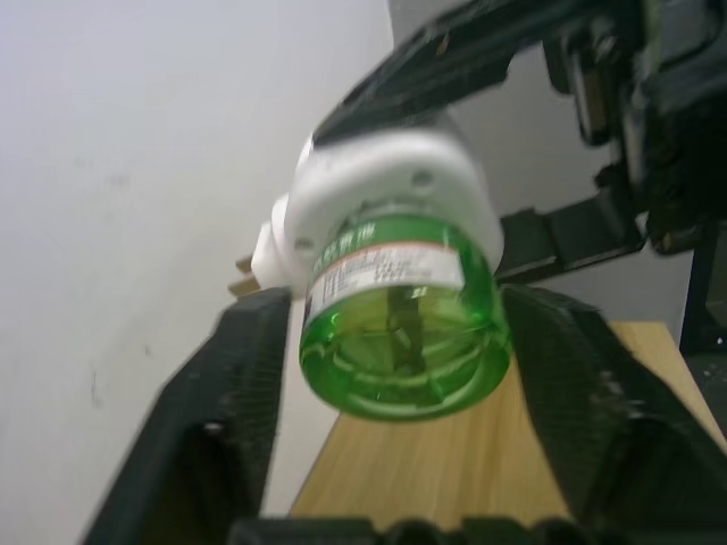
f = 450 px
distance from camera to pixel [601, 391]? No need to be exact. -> ~7 centimeters
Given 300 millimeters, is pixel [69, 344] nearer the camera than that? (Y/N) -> Y
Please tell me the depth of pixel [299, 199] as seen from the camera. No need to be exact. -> ~10 centimeters
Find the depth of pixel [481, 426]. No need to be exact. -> ~41 centimeters
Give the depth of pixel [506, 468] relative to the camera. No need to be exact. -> ~36 centimeters
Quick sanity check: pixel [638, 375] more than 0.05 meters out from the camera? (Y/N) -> Y
